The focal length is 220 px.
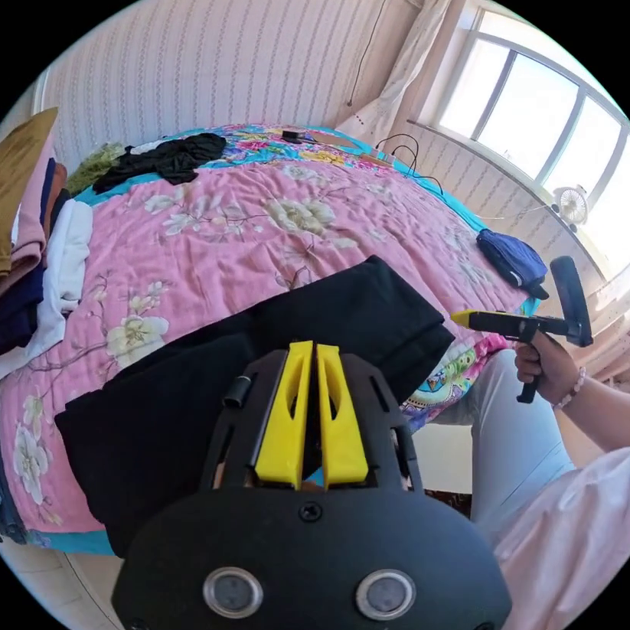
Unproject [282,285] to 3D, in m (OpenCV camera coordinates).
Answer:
(-0.050, -0.045, 0.330)

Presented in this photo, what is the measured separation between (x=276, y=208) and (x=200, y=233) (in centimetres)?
18.6

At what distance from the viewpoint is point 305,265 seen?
36.7 cm

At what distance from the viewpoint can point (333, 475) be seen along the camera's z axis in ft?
0.18

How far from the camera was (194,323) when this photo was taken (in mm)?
261

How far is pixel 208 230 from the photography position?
395 millimetres

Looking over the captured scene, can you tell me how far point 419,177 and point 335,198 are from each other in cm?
77.8

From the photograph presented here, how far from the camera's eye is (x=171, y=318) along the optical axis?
0.844ft

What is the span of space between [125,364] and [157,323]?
0.232ft

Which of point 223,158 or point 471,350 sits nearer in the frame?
point 471,350

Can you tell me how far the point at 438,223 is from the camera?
2.093ft

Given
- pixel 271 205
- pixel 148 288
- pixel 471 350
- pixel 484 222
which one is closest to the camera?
pixel 148 288

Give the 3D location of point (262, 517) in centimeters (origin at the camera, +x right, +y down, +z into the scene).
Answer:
(-1.4, 5.0, 3.8)

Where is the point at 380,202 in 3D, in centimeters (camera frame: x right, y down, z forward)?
(19.6, -35.0, 60.4)

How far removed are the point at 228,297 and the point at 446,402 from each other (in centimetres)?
39.2

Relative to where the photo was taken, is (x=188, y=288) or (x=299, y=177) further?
(x=299, y=177)

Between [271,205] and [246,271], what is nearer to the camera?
[246,271]

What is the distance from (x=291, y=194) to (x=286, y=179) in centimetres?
8.7

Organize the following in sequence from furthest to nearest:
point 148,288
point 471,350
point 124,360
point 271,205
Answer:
point 271,205
point 471,350
point 148,288
point 124,360

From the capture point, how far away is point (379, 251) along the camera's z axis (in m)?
0.42

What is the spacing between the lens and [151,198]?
1.416ft

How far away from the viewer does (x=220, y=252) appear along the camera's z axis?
1.181ft

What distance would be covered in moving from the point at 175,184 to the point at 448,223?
91.2cm
